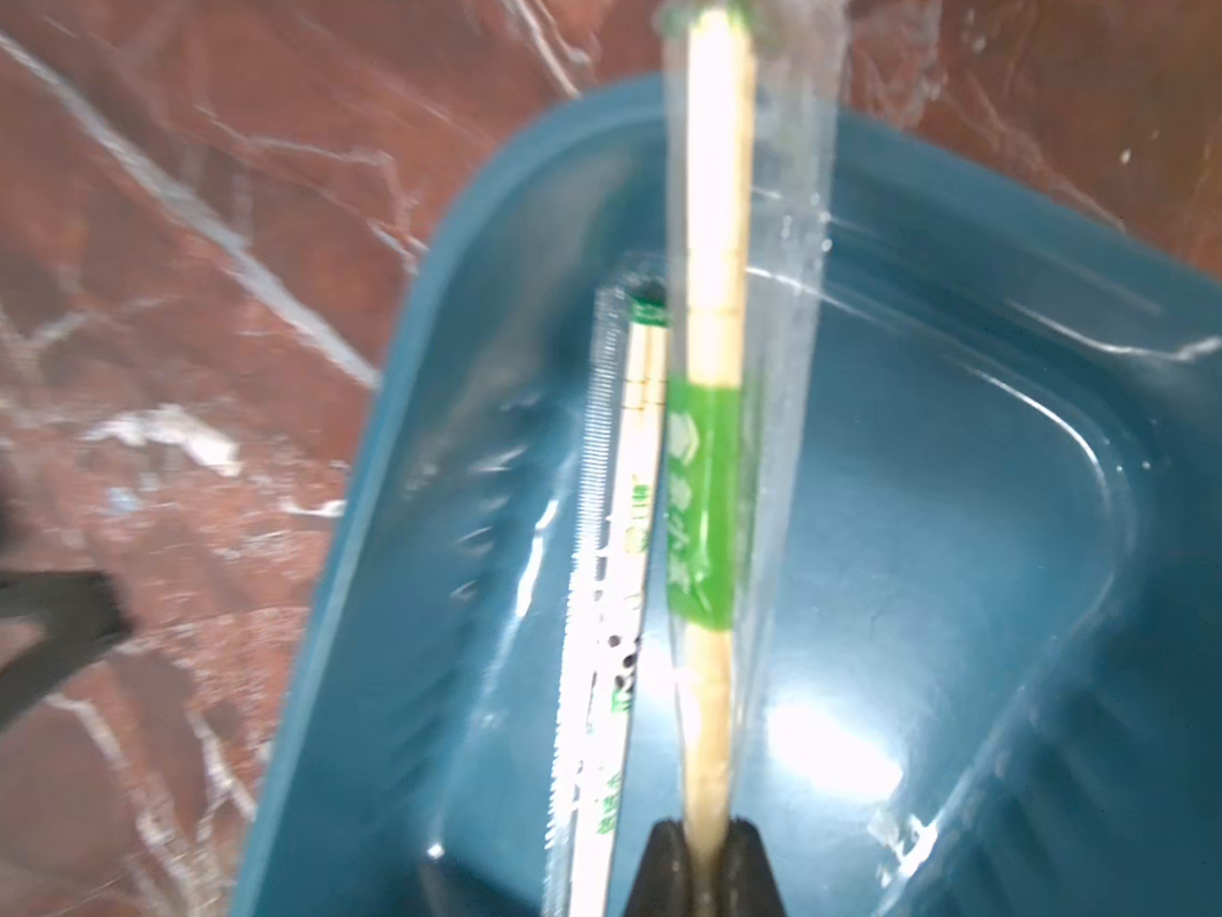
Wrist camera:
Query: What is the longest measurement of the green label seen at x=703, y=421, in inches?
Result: 1.0 inches
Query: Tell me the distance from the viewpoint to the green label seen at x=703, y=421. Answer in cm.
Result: 6.7 centimetres
